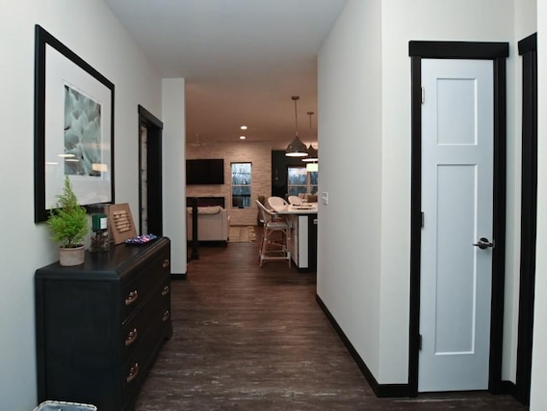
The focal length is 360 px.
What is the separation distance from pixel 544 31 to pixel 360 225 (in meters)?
1.68

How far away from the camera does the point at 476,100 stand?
2.20 metres

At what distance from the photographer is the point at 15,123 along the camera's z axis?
163 centimetres

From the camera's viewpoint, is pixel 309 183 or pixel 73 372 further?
pixel 309 183

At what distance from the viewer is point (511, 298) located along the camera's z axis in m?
2.25

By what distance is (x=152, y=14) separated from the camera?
296 centimetres

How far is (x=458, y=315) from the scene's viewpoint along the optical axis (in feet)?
7.37

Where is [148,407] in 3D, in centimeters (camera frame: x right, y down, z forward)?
(-72, 116, 206)

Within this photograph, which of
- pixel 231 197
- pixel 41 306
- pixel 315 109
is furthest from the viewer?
pixel 231 197

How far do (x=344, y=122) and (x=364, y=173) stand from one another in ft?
2.25

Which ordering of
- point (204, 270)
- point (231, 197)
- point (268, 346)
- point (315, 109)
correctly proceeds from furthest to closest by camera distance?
1. point (231, 197)
2. point (315, 109)
3. point (204, 270)
4. point (268, 346)

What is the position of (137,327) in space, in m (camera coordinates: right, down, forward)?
(-0.78, 0.70, 2.05)

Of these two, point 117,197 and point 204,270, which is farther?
point 204,270

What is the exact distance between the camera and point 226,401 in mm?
2126

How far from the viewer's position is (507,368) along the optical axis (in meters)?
2.25

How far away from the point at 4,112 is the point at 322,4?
2.32m

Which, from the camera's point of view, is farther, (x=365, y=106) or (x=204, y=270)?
(x=204, y=270)

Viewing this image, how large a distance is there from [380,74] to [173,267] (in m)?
3.80

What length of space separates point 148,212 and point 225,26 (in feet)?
8.23

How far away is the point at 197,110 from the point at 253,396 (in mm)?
5452

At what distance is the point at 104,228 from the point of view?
220 centimetres

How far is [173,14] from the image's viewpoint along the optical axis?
9.73 feet

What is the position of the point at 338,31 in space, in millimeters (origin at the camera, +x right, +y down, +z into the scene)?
(551, -1476, 3063)
